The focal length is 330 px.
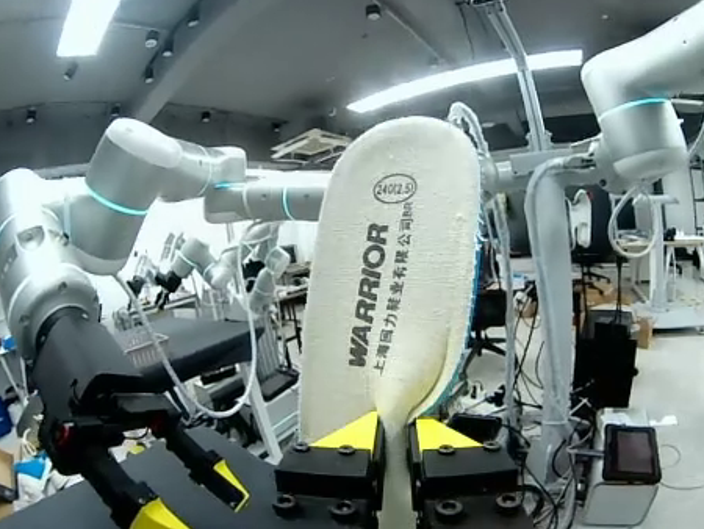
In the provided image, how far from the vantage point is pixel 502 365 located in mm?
2073

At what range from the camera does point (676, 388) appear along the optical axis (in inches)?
45.76

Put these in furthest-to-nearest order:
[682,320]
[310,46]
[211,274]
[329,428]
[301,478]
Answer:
[310,46], [682,320], [211,274], [329,428], [301,478]

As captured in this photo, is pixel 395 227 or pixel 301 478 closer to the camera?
pixel 301 478

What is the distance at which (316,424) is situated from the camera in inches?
4.98

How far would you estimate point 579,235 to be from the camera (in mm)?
767

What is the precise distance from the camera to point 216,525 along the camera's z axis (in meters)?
0.29

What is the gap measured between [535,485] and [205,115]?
18.064 feet

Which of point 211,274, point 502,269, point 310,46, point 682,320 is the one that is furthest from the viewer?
point 310,46

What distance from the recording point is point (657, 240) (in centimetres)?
225.8

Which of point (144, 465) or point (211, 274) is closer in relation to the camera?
point (144, 465)

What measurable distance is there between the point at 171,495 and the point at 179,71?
3.66 meters

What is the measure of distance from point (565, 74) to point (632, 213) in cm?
221.4

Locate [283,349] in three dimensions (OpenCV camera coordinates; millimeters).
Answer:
(-452, 543, 2075)

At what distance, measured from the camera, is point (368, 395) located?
0.12m

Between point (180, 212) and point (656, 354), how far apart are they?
535.2 centimetres

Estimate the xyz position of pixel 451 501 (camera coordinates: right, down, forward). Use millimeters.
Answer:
(21, 54, 59)

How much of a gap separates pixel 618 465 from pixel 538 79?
4.84 meters

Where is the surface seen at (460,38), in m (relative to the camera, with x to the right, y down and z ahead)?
(1.123, -2.660, 3.022)

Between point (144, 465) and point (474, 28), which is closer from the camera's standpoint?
point (144, 465)

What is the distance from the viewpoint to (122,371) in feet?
0.61

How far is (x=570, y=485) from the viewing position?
0.74 metres

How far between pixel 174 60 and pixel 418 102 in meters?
3.48
